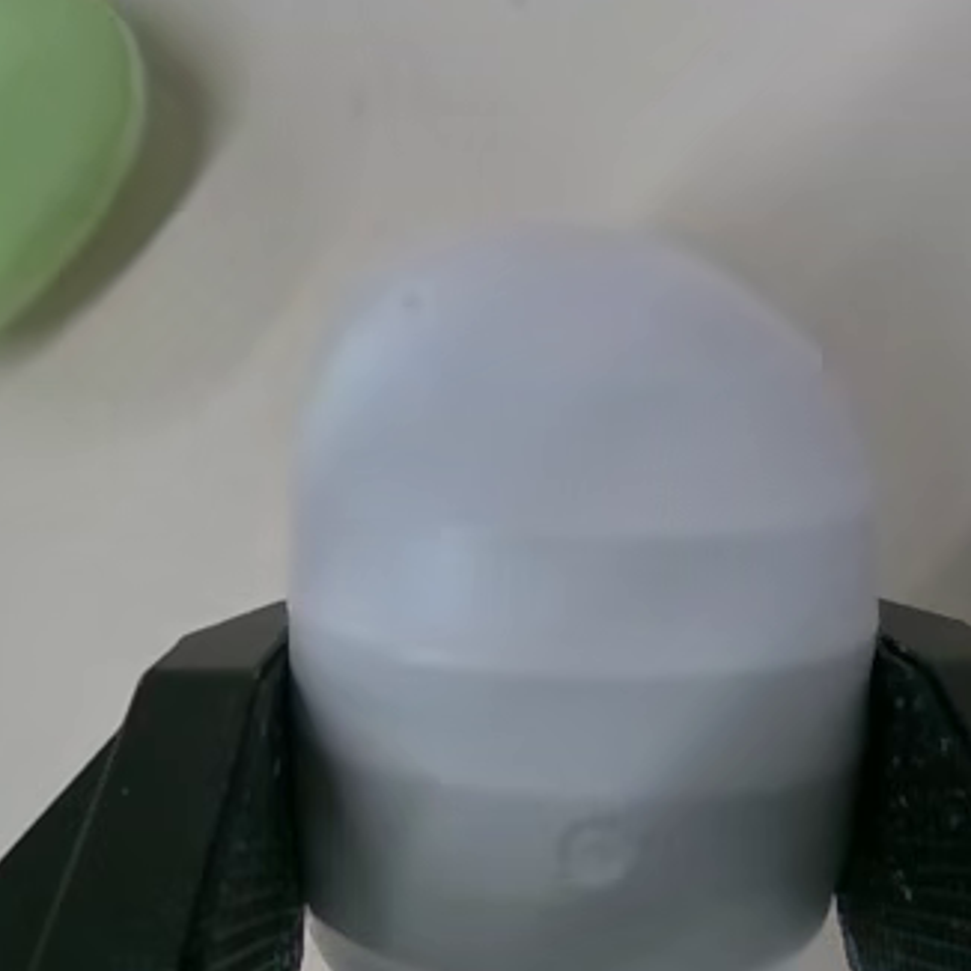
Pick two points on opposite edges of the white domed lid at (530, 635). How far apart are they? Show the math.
Real size ≈ 4.0 cm
Edges: (290, 635), (874, 635)
Size in the image = 874 - 290 = 584 px
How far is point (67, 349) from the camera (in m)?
0.13
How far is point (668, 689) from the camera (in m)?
0.07
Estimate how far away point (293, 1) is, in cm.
12.2
